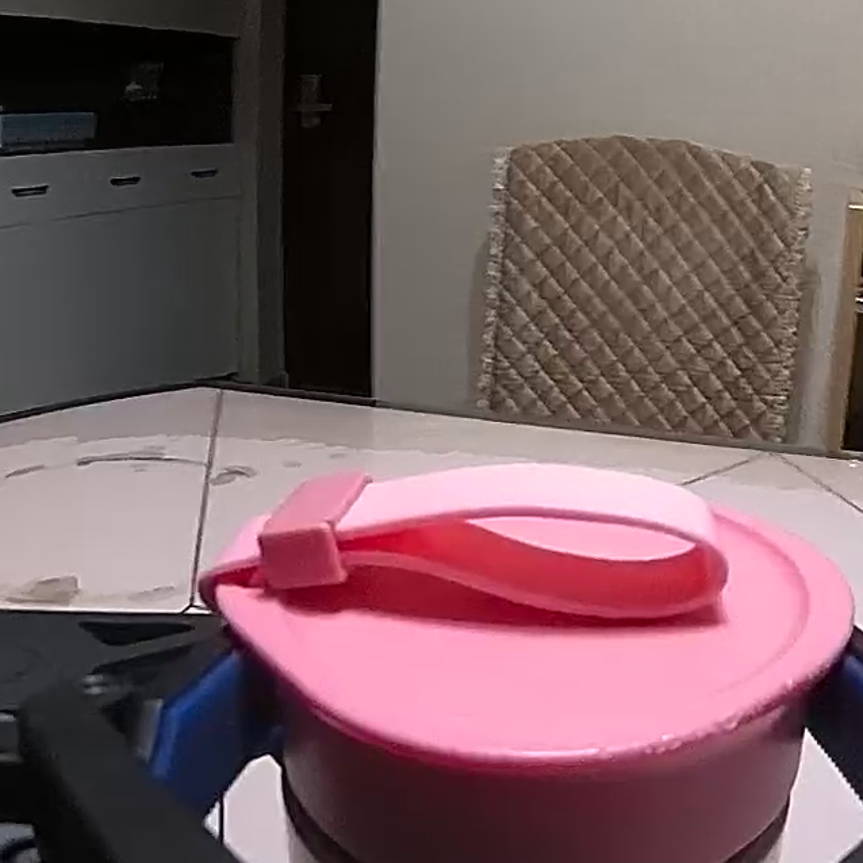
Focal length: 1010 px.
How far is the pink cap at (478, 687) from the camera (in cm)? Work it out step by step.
Physical size ≈ 6.4 cm
Edges: (271, 687), (813, 687)
Apparent size = 813 − 271 = 542 px
Distance from the camera = focal length × physical size ÷ apparent size = 1010 × 6.4 ÷ 542 = 11.9 cm
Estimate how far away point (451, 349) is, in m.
1.54
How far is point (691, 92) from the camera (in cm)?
133.7
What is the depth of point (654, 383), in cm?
127.9
